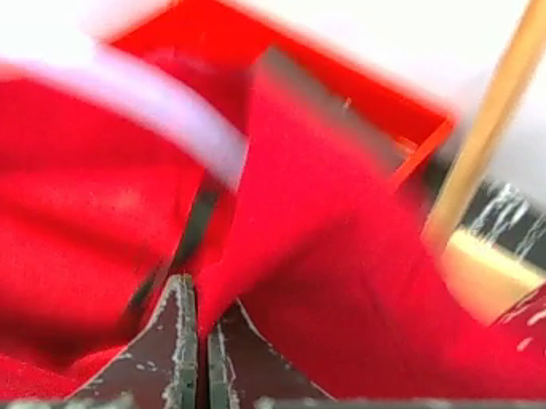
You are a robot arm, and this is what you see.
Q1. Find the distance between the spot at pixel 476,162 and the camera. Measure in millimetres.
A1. 452 mm

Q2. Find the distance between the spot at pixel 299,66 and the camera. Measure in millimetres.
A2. 891 mm

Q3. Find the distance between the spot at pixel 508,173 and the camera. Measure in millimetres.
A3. 814 mm

